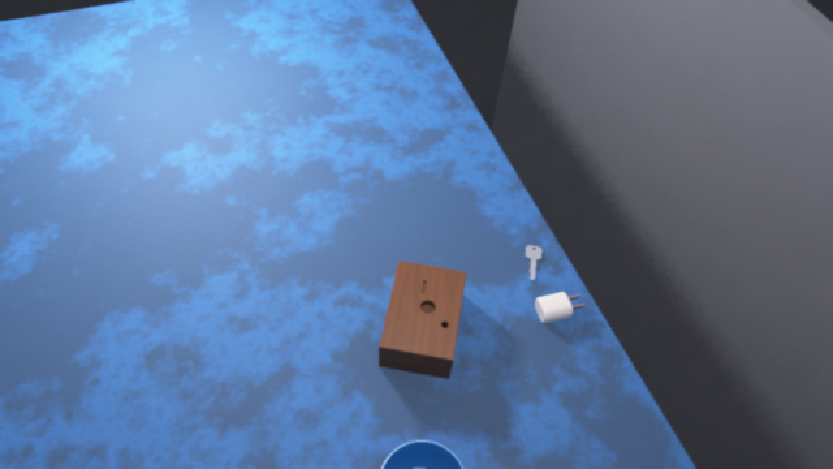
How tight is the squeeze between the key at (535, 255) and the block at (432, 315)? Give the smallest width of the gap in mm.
87 mm
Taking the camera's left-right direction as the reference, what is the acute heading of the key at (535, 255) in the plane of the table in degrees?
81°
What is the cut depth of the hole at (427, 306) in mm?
10 mm
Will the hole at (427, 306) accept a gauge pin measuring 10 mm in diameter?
yep
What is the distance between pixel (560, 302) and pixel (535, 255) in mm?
82 mm
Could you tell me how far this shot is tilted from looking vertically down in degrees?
36°
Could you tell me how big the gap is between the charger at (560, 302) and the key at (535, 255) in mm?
31 mm
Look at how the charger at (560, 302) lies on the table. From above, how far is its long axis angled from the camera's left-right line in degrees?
16°
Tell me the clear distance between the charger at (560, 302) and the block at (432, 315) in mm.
86 mm
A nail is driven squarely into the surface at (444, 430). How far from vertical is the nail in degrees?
0°
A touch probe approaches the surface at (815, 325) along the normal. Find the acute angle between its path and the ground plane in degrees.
0°
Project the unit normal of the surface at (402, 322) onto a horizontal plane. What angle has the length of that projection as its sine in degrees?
0°
